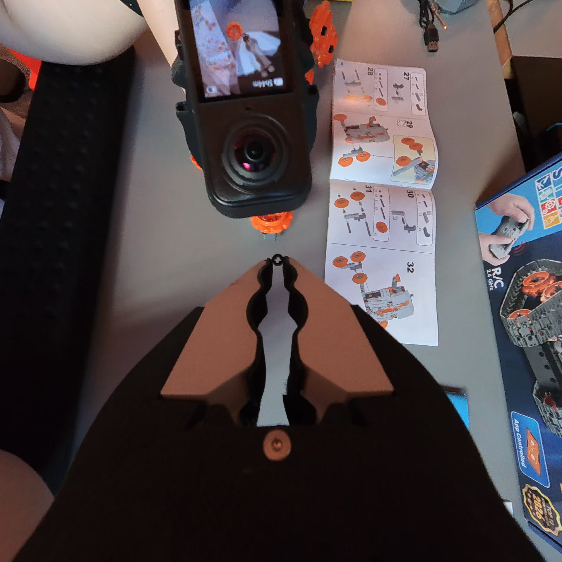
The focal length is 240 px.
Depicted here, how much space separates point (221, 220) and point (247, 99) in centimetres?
18.5

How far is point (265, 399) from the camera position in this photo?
231 millimetres

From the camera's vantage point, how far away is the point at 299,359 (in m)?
0.073

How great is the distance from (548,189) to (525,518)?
0.300 m

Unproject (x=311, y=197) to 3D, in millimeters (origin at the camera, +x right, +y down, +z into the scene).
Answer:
(35, -99, 278)

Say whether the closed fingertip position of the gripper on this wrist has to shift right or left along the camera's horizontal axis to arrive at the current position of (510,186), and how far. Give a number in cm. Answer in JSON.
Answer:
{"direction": "right", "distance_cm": 23.7}

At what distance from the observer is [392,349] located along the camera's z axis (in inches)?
3.02

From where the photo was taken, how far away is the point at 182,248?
25.9cm

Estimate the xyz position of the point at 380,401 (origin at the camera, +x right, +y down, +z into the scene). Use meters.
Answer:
(0.026, 0.032, 0.062)

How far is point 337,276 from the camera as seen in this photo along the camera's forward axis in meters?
0.259

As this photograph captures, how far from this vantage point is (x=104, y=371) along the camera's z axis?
0.229 m

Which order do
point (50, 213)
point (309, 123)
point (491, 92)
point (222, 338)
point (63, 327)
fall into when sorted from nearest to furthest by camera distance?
1. point (222, 338)
2. point (309, 123)
3. point (63, 327)
4. point (50, 213)
5. point (491, 92)

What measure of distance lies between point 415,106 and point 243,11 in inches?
12.59

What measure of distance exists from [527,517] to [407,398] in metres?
0.306

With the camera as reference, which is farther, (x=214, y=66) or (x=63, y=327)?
(x=63, y=327)

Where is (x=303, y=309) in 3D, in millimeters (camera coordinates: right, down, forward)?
(9, 12, 96)

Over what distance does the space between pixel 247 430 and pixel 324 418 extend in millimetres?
19

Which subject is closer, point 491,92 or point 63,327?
point 63,327

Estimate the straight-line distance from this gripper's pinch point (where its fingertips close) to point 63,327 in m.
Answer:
0.216

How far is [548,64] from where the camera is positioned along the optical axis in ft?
1.106

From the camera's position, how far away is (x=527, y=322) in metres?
0.219

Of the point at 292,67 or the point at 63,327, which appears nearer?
the point at 292,67

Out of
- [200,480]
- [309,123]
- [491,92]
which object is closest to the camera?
[200,480]

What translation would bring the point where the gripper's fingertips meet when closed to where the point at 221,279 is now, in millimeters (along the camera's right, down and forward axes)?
(-62, 12, 101)

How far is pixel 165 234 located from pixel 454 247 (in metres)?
0.329

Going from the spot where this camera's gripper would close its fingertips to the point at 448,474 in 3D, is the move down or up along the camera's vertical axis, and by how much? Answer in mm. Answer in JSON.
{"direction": "down", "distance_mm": 53}

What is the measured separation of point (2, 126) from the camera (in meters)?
0.267
